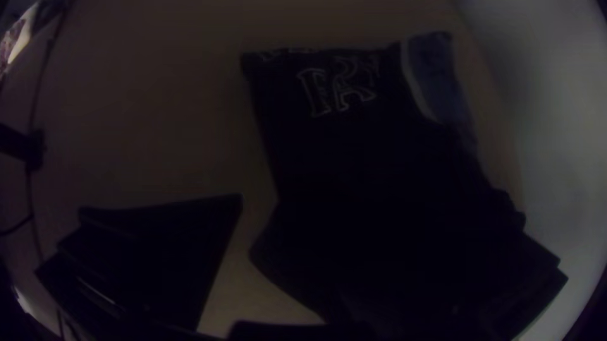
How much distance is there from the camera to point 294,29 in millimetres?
197

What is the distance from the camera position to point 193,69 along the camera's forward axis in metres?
0.16

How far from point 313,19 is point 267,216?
0.20 meters

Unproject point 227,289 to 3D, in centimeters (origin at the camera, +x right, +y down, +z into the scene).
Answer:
(-5.8, 11.0, 13.1)

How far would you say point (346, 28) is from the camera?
0.709 ft

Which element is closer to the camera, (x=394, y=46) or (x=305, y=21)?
(x=394, y=46)

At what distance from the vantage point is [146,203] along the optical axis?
130mm

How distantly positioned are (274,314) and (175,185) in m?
0.13

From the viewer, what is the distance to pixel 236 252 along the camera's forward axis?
14.0 centimetres

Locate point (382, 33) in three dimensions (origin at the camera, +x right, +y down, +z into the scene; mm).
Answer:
(96, -138, 231)

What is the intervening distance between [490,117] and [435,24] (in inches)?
7.27

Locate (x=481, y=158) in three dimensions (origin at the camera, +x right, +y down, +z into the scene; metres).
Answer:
(0.252, 0.019, 0.232)

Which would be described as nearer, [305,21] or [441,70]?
[441,70]

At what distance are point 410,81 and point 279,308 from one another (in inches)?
8.19

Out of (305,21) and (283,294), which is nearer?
(283,294)

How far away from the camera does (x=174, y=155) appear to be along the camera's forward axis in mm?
145

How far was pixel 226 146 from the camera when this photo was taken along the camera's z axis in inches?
6.17

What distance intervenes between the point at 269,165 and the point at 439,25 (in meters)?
0.37

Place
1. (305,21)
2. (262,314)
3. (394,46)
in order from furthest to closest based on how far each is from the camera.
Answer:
(305,21), (394,46), (262,314)

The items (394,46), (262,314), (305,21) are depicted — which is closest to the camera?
(262,314)

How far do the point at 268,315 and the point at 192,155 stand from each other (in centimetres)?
14.1

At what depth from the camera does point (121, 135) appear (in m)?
0.13

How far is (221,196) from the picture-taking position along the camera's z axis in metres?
0.15
